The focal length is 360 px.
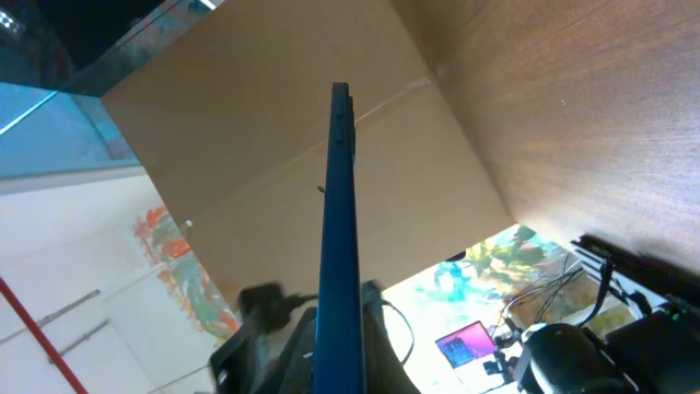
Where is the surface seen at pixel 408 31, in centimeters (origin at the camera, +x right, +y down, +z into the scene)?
(13.7, -36.8, 78.6)

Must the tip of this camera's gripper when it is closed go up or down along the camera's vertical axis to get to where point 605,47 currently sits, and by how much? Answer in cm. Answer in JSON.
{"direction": "up", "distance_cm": 14.6}

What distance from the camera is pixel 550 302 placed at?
212.5cm

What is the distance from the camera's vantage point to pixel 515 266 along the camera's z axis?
245.0 cm

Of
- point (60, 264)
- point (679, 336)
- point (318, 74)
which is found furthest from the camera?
point (60, 264)

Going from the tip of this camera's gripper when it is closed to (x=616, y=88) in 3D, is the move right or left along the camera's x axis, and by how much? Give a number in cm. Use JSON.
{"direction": "right", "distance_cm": 21.0}

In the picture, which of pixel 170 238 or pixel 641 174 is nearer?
pixel 641 174

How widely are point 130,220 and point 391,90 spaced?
226.9 centimetres

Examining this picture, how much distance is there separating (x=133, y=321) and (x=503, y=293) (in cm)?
261.1

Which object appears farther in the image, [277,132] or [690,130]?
[277,132]

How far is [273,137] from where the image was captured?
87.2 cm

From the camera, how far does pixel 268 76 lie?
2.794 feet

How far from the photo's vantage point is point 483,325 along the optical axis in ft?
7.657

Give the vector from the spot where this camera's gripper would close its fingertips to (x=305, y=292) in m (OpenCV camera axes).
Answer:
(-0.106, 0.213, 0.823)

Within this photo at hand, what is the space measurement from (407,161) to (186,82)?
58.2cm

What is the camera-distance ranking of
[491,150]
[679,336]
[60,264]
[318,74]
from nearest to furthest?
[679,336] → [491,150] → [318,74] → [60,264]

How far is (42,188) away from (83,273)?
1.191 meters

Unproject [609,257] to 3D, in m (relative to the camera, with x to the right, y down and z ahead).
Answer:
(0.312, 0.072, 0.418)

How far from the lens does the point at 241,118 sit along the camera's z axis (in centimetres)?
87.7

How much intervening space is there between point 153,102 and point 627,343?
40.30 inches

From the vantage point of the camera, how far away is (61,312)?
2.250 m

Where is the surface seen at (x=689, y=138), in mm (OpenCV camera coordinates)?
(229, -39, 235)

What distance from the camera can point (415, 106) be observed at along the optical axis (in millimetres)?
829

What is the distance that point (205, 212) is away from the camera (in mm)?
929

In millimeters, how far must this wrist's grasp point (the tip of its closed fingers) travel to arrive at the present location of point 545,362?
307

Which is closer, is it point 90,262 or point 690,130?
point 690,130

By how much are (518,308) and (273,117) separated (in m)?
2.078
